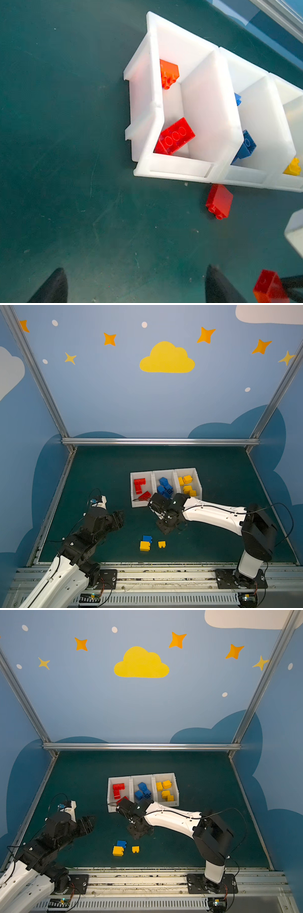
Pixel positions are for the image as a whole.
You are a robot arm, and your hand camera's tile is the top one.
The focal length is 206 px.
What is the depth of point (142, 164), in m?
0.226
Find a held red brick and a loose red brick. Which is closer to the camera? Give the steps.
Held red brick: pixel (271, 289), depth ≈ 21.6 cm
Loose red brick: pixel (219, 201), depth ≈ 29.3 cm
Compare the depths: 21.6 < 29.3
Closer: held red brick
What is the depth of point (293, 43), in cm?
60.1
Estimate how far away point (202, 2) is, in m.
0.471
